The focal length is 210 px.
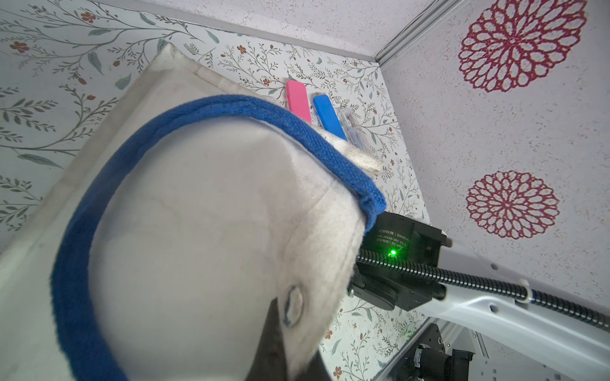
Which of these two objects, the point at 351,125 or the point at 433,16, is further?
the point at 433,16

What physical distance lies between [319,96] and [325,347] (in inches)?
18.93

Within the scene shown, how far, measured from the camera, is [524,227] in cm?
54.3

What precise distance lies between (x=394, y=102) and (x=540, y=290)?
0.696m

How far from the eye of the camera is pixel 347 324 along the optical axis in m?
0.419

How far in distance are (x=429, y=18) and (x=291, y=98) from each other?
19.89 inches

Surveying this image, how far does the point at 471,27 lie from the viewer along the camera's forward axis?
1.824 feet

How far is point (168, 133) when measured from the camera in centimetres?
13.8

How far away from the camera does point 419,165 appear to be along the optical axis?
2.386ft

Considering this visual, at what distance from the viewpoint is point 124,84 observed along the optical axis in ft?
1.015

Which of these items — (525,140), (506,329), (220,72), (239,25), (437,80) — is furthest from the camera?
(437,80)

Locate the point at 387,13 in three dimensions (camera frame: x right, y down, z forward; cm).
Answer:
(26.3, -44.3, 57.1)

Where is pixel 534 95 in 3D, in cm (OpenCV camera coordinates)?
(56.3, -20.1, 48.9)

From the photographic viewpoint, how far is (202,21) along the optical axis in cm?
41.1

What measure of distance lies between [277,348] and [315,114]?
0.474m

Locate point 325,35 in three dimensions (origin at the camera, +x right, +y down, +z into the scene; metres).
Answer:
(0.096, -0.393, 0.581)

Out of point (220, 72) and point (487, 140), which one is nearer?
point (220, 72)

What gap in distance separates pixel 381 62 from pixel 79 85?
0.782m

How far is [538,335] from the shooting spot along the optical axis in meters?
0.167

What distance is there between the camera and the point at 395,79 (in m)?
0.731

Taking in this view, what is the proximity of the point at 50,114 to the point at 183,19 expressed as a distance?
260 millimetres

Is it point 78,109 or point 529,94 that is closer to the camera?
point 78,109

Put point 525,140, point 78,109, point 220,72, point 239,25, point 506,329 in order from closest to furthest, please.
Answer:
point 506,329
point 78,109
point 220,72
point 239,25
point 525,140
